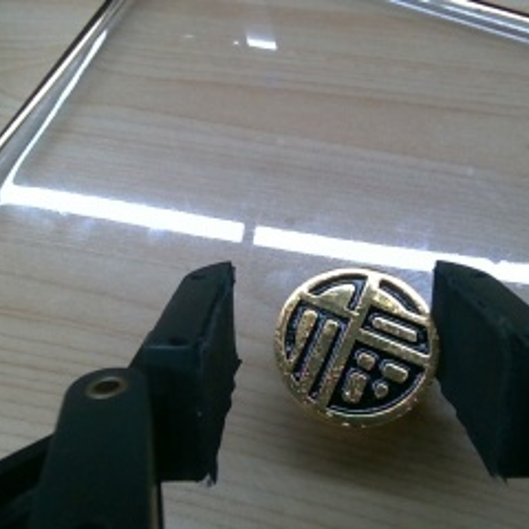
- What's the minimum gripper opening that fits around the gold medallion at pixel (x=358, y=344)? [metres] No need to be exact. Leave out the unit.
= 0.03
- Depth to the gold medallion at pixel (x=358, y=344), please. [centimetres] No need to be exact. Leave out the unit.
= 10
